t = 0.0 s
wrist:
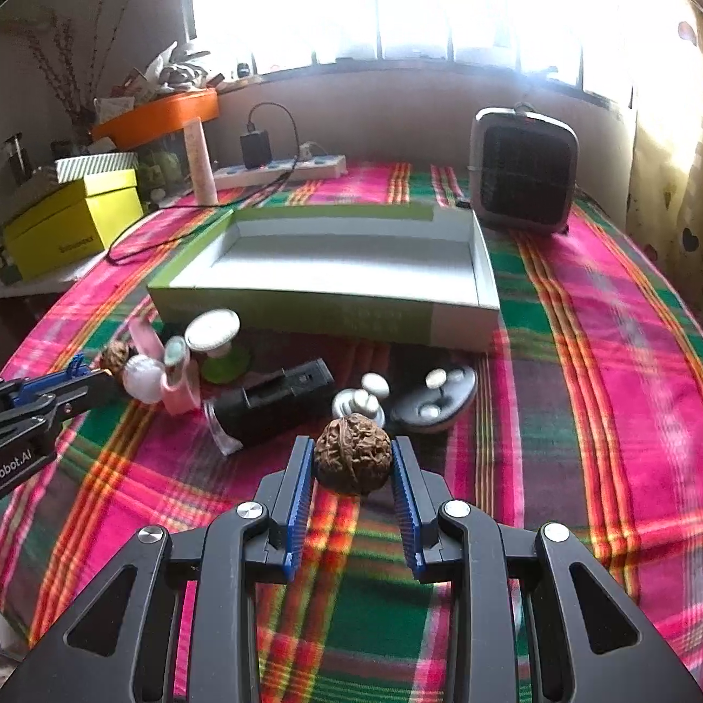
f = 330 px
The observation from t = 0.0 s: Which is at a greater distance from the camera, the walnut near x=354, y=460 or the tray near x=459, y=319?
the tray
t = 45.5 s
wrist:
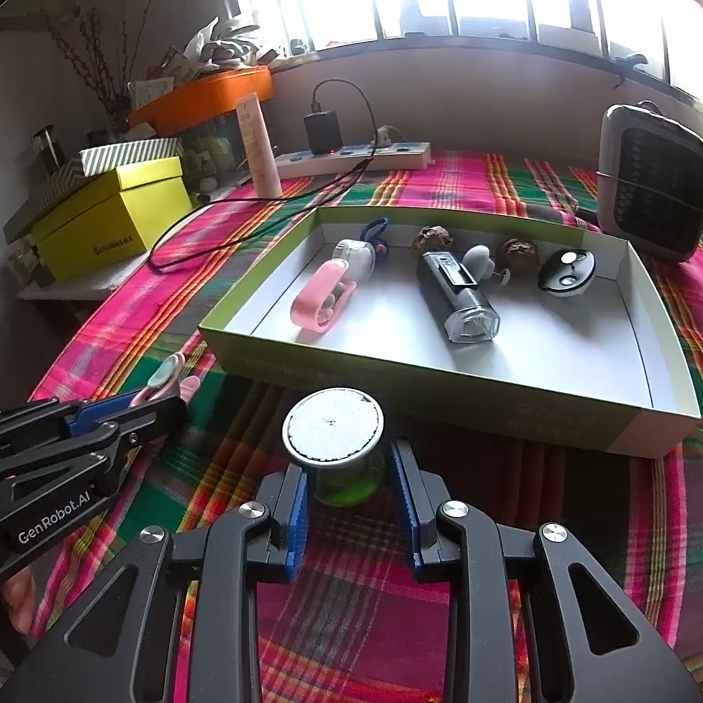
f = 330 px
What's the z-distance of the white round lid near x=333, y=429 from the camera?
approximately 4.2 in
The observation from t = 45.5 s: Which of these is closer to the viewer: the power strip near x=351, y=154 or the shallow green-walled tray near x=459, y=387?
the shallow green-walled tray
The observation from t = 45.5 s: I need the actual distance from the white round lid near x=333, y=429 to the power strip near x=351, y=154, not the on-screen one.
approximately 17.0 in
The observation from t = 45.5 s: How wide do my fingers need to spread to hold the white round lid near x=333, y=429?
approximately 1.3 in
